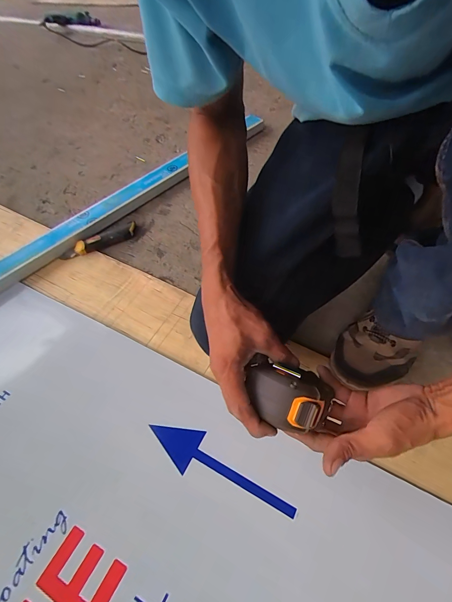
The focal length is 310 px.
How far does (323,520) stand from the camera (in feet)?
1.32

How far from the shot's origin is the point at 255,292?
38.1cm

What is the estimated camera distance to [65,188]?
740mm

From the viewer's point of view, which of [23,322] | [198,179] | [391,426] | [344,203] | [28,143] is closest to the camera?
[391,426]

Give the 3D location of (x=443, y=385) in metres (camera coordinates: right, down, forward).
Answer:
(0.200, 0.078, 0.287)

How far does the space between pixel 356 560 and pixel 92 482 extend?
45.6 cm

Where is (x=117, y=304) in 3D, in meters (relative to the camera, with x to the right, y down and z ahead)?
(-0.189, 0.006, 0.549)

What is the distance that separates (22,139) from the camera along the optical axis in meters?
0.84

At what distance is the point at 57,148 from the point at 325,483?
984 mm

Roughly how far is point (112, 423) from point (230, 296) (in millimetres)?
464

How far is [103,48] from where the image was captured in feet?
4.10

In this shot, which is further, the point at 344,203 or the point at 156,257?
the point at 156,257

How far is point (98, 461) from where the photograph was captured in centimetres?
59.8

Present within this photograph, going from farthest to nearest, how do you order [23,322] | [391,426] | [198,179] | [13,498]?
[23,322] > [13,498] > [198,179] > [391,426]

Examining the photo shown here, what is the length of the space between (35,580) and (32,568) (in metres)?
0.01

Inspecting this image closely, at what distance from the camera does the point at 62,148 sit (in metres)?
0.85

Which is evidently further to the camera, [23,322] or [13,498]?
[23,322]

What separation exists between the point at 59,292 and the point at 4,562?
1.396 feet

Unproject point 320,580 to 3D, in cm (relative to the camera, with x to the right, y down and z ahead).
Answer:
(10.9, 32.4, 36.2)

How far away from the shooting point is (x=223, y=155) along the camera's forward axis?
1.182 feet

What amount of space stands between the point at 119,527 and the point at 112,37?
1.68 metres

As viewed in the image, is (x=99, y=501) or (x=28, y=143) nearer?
(x=99, y=501)

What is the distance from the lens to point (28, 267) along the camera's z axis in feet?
1.92
